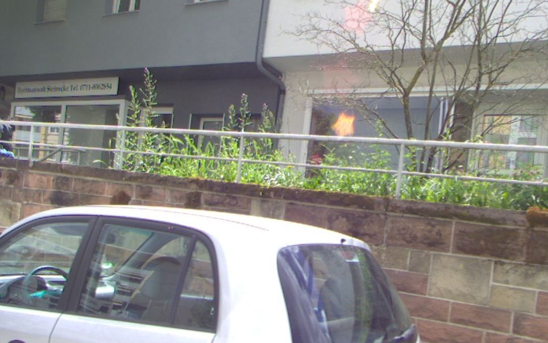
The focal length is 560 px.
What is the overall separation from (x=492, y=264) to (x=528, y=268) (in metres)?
0.23

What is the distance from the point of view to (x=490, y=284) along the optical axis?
3.76 m

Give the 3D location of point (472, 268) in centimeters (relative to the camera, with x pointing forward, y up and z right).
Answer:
(381, -64, 138)

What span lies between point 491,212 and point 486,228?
115mm

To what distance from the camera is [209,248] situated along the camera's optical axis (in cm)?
236

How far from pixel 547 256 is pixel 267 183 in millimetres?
2344

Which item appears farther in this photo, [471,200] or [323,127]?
[323,127]

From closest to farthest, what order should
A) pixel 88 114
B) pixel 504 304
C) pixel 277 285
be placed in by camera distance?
pixel 277 285 → pixel 504 304 → pixel 88 114

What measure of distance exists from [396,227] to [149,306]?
191 cm

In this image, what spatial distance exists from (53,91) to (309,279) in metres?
14.0

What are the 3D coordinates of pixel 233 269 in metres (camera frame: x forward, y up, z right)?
(2.25, -0.38, -0.17)

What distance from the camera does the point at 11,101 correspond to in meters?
16.6

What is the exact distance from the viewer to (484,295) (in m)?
3.75

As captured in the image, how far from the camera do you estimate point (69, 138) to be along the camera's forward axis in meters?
14.7

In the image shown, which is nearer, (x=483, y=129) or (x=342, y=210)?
(x=342, y=210)

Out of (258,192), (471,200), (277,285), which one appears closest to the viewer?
(277,285)

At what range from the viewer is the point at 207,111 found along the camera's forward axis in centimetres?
1280

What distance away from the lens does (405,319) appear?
3.25 meters

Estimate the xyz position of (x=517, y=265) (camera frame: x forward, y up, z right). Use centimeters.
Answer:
(368, -60, 162)

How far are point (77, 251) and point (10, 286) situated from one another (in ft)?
3.24

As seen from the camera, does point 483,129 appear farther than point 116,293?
Yes

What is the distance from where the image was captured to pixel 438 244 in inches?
157

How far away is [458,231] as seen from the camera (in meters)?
3.92
